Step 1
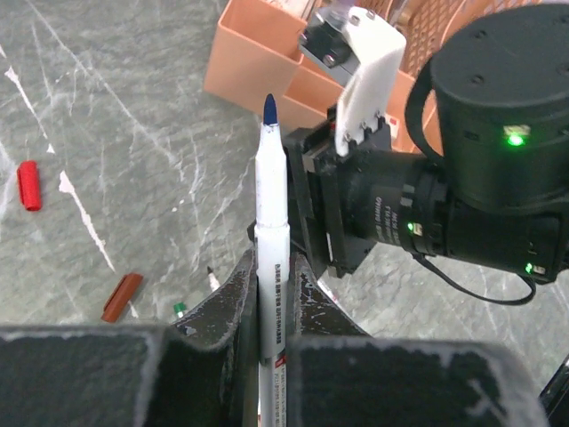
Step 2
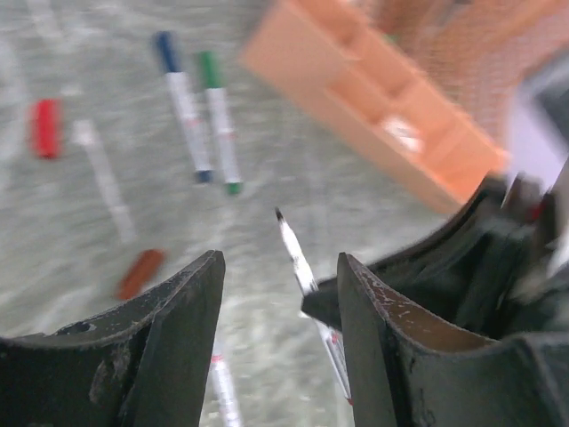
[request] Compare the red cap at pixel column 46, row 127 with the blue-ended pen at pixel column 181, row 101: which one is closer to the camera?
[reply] Should be the red cap.
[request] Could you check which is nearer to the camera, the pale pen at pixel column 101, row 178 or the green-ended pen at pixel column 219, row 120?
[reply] The pale pen sits closer.
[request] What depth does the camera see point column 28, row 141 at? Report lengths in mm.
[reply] 266 mm, roughly.
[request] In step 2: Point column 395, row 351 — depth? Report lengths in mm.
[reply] Depth: 66 mm.
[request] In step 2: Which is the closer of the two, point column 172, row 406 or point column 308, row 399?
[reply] Point column 172, row 406, by the look of it.
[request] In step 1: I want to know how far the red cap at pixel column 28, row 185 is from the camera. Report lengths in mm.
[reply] Somewhere near 314 mm.
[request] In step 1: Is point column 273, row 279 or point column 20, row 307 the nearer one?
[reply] It looks like point column 273, row 279 is nearer.
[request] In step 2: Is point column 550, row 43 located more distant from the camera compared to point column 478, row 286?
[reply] yes
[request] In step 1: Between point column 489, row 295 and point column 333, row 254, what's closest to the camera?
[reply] It looks like point column 333, row 254 is nearer.
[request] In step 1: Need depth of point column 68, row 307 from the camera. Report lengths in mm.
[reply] I'd say 297 mm.
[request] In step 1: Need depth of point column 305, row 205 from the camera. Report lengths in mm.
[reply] That's 224 mm.
